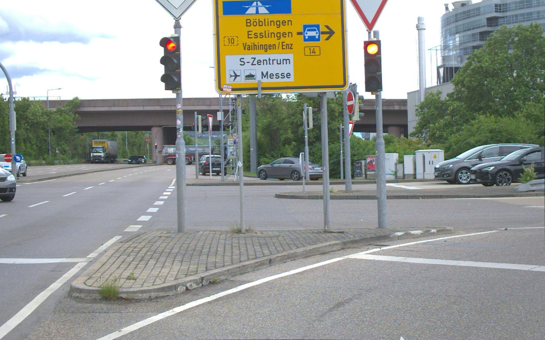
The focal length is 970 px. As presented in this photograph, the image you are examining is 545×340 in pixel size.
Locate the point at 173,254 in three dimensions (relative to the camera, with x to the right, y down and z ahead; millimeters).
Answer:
(-1267, 1143, 12668)

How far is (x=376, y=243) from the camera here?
1480cm

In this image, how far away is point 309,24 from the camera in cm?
1630

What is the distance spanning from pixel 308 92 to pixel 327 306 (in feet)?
24.1

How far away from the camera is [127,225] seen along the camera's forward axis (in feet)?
65.1

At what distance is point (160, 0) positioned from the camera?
53.8 ft

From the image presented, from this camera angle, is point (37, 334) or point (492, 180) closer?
point (37, 334)

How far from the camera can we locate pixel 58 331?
8.23m

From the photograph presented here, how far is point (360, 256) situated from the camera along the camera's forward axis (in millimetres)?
13513

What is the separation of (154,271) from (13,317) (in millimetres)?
2601

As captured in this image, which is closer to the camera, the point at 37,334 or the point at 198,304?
the point at 37,334

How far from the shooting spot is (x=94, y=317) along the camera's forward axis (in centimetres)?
882

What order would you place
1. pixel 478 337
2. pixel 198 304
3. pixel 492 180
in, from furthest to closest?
pixel 492 180 → pixel 198 304 → pixel 478 337

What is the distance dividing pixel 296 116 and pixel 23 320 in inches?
2283

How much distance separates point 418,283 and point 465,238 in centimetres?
570

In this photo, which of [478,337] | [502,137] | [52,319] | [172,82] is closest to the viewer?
[478,337]

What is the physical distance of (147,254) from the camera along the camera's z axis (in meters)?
12.7

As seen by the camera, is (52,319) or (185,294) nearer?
(52,319)

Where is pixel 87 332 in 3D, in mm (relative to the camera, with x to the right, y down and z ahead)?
(-1544, 1396, 8219)

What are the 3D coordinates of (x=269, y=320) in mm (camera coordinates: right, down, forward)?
(-14, 1398, 8896)

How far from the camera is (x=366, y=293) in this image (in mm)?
10309

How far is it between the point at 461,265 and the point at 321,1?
579 cm

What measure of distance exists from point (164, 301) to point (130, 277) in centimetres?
115
